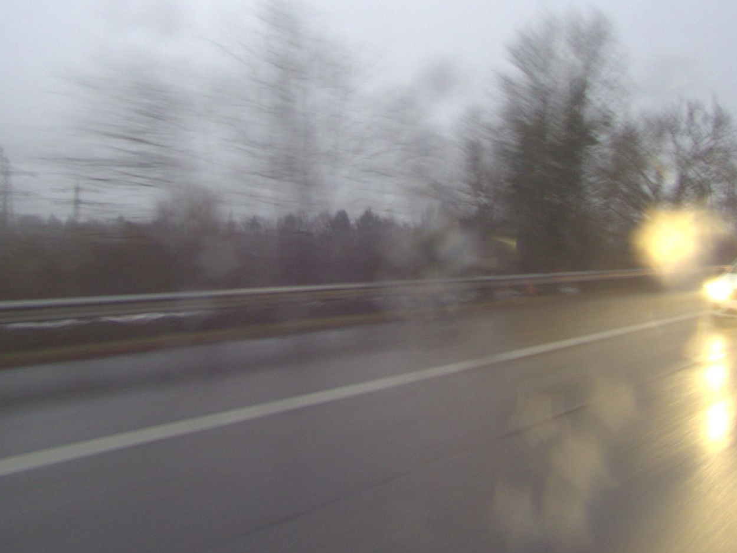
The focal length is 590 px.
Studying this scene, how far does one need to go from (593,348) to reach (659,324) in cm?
346

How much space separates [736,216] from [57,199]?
4693cm

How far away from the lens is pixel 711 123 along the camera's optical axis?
41458mm

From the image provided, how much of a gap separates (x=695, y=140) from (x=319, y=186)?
29.0 metres

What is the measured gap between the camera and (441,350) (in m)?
19.4

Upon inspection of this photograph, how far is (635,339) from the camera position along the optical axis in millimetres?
10153

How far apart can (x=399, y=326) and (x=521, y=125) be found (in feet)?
53.1

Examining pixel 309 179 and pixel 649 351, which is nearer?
pixel 649 351

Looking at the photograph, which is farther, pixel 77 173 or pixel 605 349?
pixel 77 173

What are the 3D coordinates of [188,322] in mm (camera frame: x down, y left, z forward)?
(981, 4005, 12797)

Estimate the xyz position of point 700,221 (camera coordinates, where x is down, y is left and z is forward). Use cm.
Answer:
(-403, -2466, 4595)

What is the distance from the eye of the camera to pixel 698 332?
10938 millimetres

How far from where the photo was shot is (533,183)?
78.2ft

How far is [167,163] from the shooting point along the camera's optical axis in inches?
528

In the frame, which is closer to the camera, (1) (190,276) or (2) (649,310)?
(1) (190,276)

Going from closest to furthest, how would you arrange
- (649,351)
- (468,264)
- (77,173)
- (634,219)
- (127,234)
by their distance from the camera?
(649,351) → (127,234) → (77,173) → (468,264) → (634,219)

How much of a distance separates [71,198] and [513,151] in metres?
17.9

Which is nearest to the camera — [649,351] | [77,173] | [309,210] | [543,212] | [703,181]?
[649,351]

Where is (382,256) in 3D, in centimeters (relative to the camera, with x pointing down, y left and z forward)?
(-60, -40, 1786)

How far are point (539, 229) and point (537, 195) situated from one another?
4.79 ft

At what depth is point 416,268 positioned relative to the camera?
1959cm

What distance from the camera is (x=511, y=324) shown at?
1196cm

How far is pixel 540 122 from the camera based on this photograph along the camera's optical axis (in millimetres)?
24968
